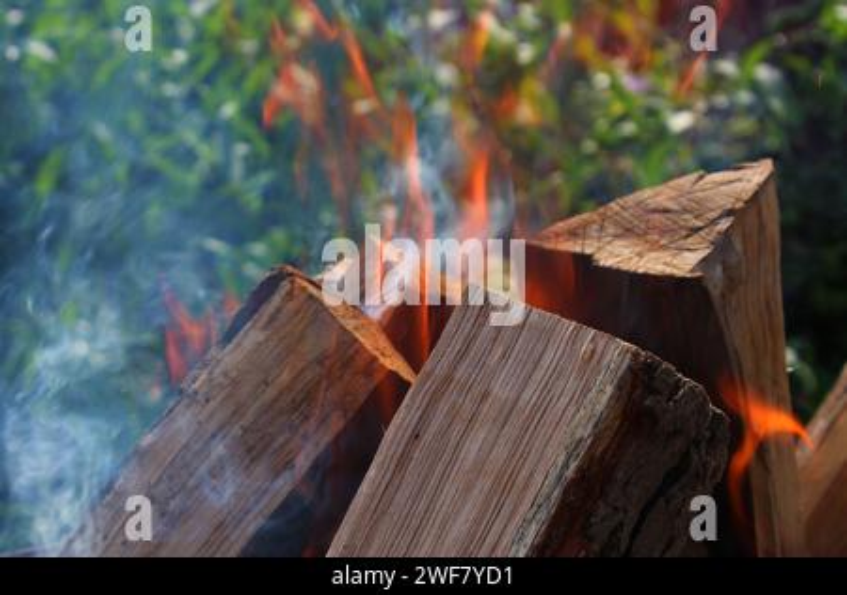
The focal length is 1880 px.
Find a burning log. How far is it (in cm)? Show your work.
Location: (693, 311)
Endpoints: (625, 198), (799, 552)
Apparent size = √((799 − 625)² + (552 − 198)²) = 394 px
Real size ≈ 16.4 cm
Depth = focal length × real size ÷ apparent size = 1880 × 16.4 ÷ 394 = 78.3 cm
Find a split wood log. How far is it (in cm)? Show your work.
Location: (537, 449)
Endpoints: (367, 475), (725, 422)
Apparent size = √((725 − 367)² + (475 − 422)²) = 362 px
Real size ≈ 13.2 cm
Depth = focal length × real size ÷ apparent size = 1880 × 13.2 ÷ 362 = 68.6 cm
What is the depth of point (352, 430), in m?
0.76
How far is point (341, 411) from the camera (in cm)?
75.4
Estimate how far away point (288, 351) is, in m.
0.76
